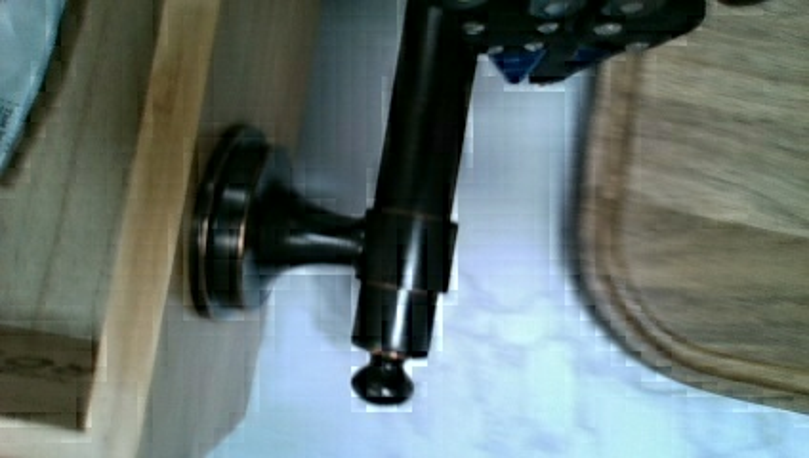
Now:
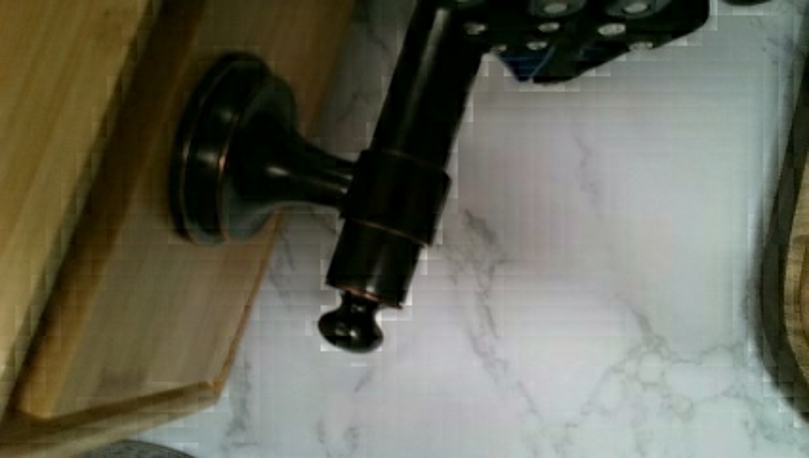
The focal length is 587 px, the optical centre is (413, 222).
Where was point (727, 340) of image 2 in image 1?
[544, 286]
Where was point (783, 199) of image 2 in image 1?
[585, 153]
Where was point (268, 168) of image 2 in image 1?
moved
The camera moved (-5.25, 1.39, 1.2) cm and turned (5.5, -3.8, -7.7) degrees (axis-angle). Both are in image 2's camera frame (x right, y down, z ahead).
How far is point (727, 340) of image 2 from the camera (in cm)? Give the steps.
In image 1: (544, 286)
Lens distortion: small
With the camera's turn undone = (544, 286) rotated by (-5.5, 3.8, 7.7) degrees = (574, 366)
Disparity in x = 574 - 727 = -153 px
Pixels from centre = 574 - 413 = 161 px
Depth = (focal length * move right - pixels from centre * move ahead) / disparity = (587 * (-5.25) - 161 * 1.2) / (-153) = (-3081.75 - 193.2) / (-153) = -3274.95 / (-153) = 21.4 cm
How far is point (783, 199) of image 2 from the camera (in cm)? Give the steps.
In image 1: (585, 153)
Lens distortion: small
With the camera's turn undone = (585, 153) rotated by (-5.5, 3.8, 7.7) degrees = (631, 235)
Disparity in x = 631 - 783 = -152 px
Pixels from centre = 631 - 413 = 218 px
Depth = (focal length * move right - pixels from centre * move ahead) / disparity = (587 * (-5.25) - 218 * 1.2) / (-152) = (-3081.75 - 261.6) / (-152) = -3343.35 / (-152) = 22.0 cm
